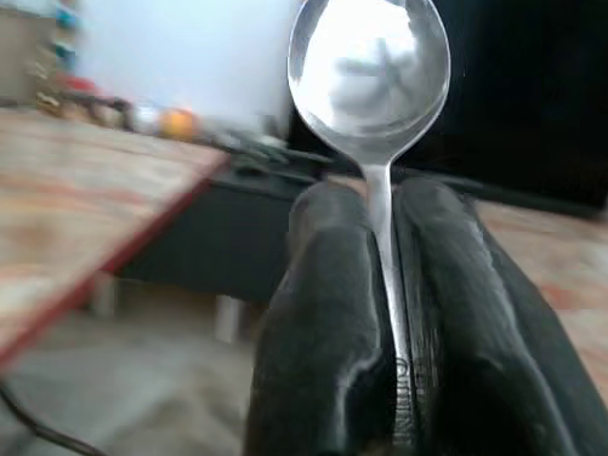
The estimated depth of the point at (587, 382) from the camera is 6 cm.
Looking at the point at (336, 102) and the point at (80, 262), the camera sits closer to the point at (336, 102).
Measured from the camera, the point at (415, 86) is 12 cm away.
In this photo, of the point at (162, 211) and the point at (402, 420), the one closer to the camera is the point at (402, 420).
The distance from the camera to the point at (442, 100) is 12 cm.
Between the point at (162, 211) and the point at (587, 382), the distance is 58 cm.
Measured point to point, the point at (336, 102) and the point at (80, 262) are 40 cm apart.
